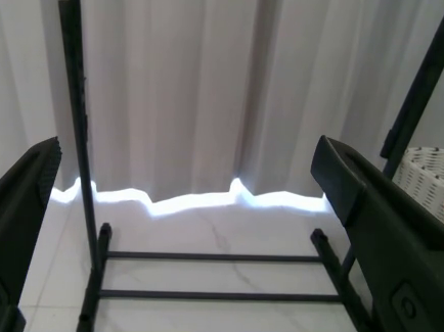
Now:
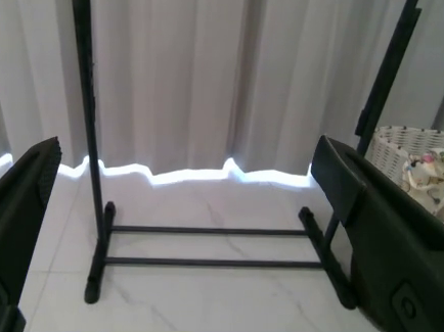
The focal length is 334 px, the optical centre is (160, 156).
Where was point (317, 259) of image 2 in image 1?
[334, 292]
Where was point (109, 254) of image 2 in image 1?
[105, 286]
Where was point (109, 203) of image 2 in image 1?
[105, 225]
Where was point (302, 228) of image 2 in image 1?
[316, 254]
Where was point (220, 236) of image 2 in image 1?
[226, 263]
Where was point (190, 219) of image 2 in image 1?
[193, 243]
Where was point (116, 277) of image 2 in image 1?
[111, 312]
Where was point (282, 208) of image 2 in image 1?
[295, 233]
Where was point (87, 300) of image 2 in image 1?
out of view
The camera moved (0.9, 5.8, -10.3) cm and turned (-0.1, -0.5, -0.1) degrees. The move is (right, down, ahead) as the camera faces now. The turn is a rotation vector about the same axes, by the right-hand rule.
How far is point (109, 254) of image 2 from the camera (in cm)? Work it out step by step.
Match in image 1: (105, 286)
Lens distortion: small
With the camera's turn undone = (105, 286) rotated by (0.1, 0.5, 0.1) degrees = (108, 285)
Shift in y = 285 - 254 = 31 px
Pixels from centre = 285 - 156 = 129 px
Depth = (focal length · move down - pixels from centre · move ahead) / shift = (334 · 5.8 - 129 · (-10.3)) / 31 = (1937.2 - (-1328.7)) / 31 = 3265.9 / 31 = 105.4 cm
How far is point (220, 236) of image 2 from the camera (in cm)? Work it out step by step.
Match in image 1: (226, 263)
Lens distortion: small
With the camera's turn undone = (226, 263) rotated by (0.1, 0.5, 0.1) degrees = (229, 263)
Shift in y = 263 - 236 = 27 px
Pixels from centre = 263 - 156 = 107 px
Depth = (focal length · move down - pixels from centre · move ahead) / shift = (334 · 5.8 - 107 · (-10.3)) / 27 = (1937.2 - (-1102.1)) / 27 = 3039.3 / 27 = 112.6 cm
